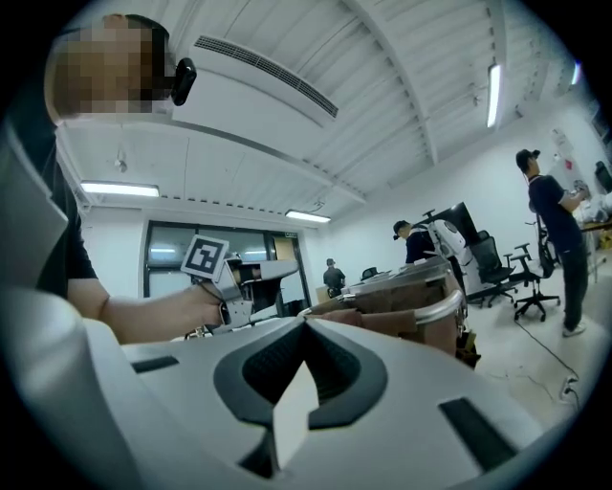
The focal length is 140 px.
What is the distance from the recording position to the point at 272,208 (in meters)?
3.223

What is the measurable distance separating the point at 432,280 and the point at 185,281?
139.79 inches

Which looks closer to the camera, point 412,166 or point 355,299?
point 355,299

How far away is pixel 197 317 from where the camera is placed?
0.619ft

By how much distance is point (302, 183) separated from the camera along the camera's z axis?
8.704 ft

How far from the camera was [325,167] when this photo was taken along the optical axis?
2307 mm

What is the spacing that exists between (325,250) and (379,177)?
91.08 inches

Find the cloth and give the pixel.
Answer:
(406, 323)

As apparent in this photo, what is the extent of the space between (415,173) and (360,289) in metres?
3.440

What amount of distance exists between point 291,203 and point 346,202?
140.8cm

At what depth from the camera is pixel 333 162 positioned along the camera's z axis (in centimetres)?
223.1

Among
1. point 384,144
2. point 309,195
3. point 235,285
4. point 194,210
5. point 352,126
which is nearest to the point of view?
point 235,285

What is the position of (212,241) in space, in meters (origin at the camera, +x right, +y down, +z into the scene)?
(-0.150, -0.003, 0.208)

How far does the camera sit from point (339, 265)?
392.4 centimetres

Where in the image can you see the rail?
[451,304]

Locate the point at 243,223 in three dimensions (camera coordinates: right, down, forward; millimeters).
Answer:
(-1487, -477, 3253)

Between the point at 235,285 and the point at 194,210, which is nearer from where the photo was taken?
the point at 235,285

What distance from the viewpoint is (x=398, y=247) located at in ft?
9.490

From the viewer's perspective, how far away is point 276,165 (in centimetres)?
210.0
